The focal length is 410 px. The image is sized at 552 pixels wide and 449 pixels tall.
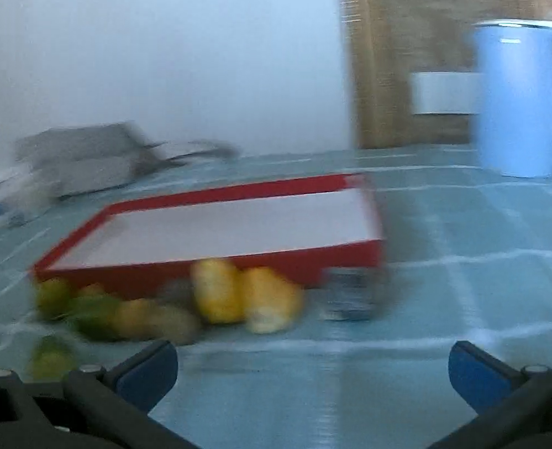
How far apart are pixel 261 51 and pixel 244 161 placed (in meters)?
0.297

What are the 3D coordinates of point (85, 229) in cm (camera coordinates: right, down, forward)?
(-22.1, 0.3, 44.1)

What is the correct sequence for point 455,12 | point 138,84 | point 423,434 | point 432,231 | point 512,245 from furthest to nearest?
point 138,84, point 455,12, point 432,231, point 512,245, point 423,434

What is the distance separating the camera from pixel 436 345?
0.729 feet

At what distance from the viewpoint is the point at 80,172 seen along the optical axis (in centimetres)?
72.3

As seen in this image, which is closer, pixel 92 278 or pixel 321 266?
pixel 321 266

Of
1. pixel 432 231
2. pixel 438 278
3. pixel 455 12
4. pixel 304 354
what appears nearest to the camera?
pixel 304 354

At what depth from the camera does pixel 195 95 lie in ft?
3.125

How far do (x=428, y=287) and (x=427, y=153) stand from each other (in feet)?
1.520

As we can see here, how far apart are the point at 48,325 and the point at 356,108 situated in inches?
27.60

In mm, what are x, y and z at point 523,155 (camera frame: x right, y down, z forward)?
(346, -103, 502)

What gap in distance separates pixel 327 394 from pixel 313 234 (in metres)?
0.209

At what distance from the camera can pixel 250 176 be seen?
666mm

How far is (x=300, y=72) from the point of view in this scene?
0.895 metres

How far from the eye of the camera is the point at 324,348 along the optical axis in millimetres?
238

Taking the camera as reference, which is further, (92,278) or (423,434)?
(92,278)

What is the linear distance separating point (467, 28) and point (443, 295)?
2.308 feet

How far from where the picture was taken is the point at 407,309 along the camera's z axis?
0.863ft

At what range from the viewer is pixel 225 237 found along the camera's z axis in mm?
421

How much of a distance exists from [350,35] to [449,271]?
62.7cm

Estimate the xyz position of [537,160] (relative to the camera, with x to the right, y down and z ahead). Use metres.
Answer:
(0.368, -0.097, 0.496)

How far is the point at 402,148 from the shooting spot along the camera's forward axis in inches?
29.28

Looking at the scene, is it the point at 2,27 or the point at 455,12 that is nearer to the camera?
the point at 455,12
